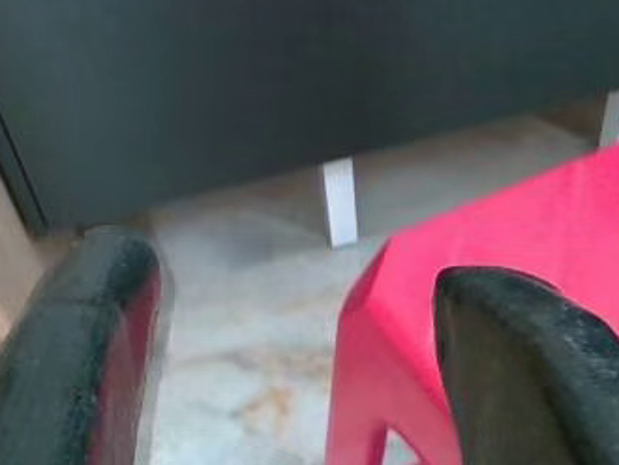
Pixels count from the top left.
<question>hey which is further back, the point at column 287, row 424 or the point at column 584, row 317</question>
<answer>point at column 287, row 424</answer>
<question>checking depth order, the point at column 383, row 257 or the point at column 529, row 104 nearer the camera?</question>
<answer>point at column 383, row 257</answer>
<question>How far is the point at column 287, row 424 located from the point at column 261, row 366 (inches)? Just the number.</question>
<answer>3.6</answer>
<question>distance camera the point at column 261, row 366
[inches] Just the number.</question>
<answer>36.7</answer>
